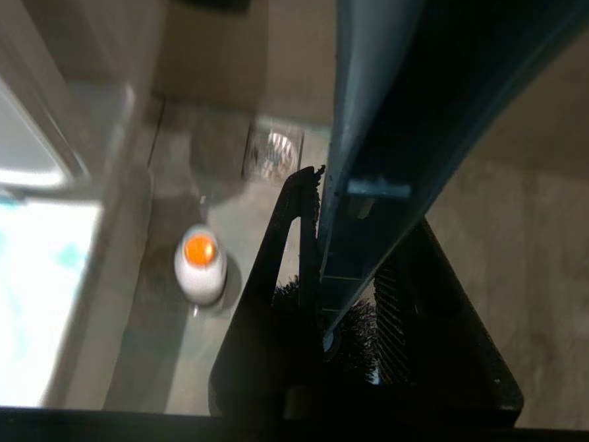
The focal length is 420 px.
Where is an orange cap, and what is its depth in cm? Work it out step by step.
Pixel: (199, 246)
Endpoints: (184, 250), (216, 250)
Apparent size = 216 - 184 = 32 px
Physical size ~ 3.5 cm
Distance = focal length * physical size / apparent size = 420 * 3.5 / 32 = 45.9 cm
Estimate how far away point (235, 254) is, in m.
0.698
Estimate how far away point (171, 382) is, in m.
0.609
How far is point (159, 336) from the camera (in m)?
0.629
